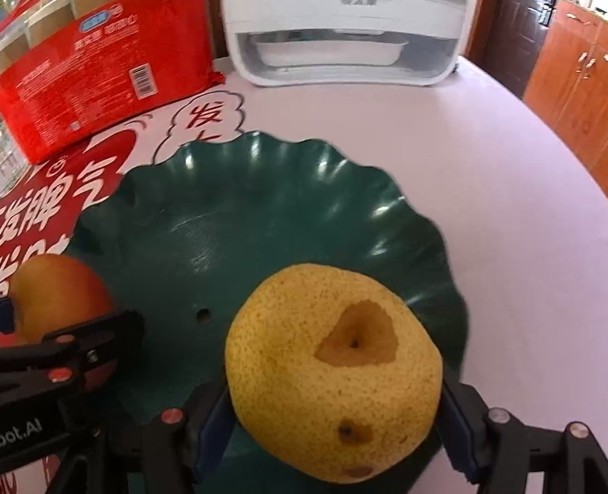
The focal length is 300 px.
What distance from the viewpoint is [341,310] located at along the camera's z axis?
0.260 ft

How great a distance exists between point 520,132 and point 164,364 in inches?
14.95

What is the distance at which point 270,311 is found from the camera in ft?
0.26

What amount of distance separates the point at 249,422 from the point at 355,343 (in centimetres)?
3.9

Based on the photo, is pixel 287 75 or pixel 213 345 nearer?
pixel 213 345

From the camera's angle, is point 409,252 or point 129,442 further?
point 409,252

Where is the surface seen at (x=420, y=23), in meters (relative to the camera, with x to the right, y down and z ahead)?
(0.104, -0.222, 0.216)

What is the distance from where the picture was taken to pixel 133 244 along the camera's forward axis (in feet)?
0.56

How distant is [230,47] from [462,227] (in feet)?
0.90

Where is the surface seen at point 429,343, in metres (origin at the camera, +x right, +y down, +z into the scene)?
(0.038, 0.029, 0.082)

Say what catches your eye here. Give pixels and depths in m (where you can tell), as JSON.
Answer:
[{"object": "yellow speckled pear", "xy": [328, 370], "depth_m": 0.069}, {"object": "apple", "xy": [57, 301]}]

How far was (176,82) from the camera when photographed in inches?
11.03

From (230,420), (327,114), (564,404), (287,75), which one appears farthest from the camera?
(287,75)

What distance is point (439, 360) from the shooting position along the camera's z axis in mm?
80

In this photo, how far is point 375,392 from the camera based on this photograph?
64mm

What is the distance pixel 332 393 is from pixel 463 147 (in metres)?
0.25

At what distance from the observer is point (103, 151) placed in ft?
0.86

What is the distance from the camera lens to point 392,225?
0.15 meters
